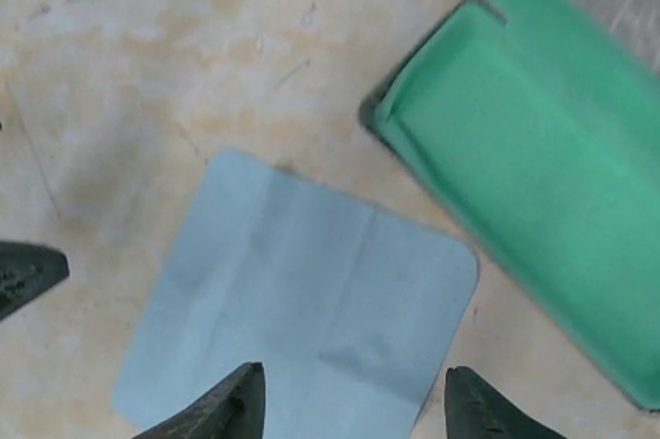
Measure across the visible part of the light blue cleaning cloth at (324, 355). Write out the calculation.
Actual size ≈ 13.2 cm
Edges: (157, 285), (424, 397)
Size in pixels = sqrt((424 - 157)^2 + (397 - 285)^2) = 290 px
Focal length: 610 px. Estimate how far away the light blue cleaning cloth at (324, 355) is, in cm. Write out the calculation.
Distance from the camera = focal length * actual size / size in pixels = 610 * 13.2 / 290 = 27.8 cm
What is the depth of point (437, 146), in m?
0.243
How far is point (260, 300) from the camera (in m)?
0.267
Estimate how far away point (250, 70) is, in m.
0.268
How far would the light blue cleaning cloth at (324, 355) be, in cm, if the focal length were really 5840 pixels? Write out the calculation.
Distance from the camera = focal length * actual size / size in pixels = 5840 * 13.2 / 290 = 265.8 cm
